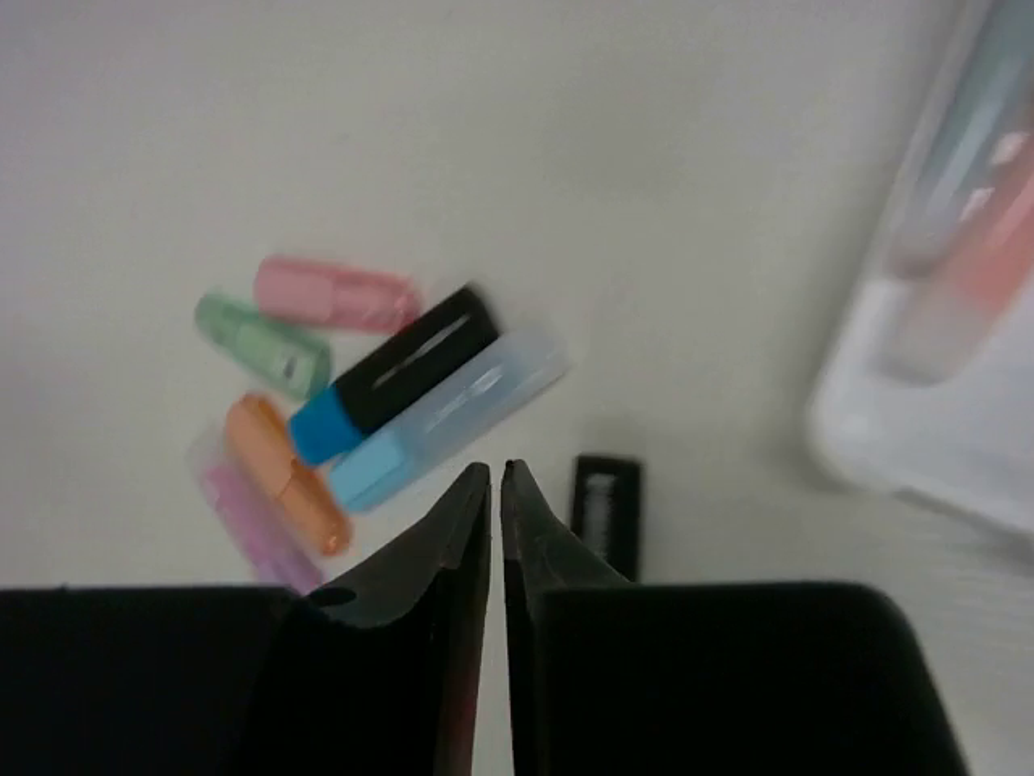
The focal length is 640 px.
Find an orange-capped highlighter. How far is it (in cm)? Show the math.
Pixel: (256, 429)
Opposite edges: (236, 403), (337, 554)
Span in the image = √((337 − 236)² + (554 − 403)²) = 182 px
Real span ≈ 8.2 cm
Distance = focal length × real span / span in the image = 640 × 8.2 / 182 = 28.8 cm
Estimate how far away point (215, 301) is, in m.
0.30
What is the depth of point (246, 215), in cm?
29.7
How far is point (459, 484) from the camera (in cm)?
12.5
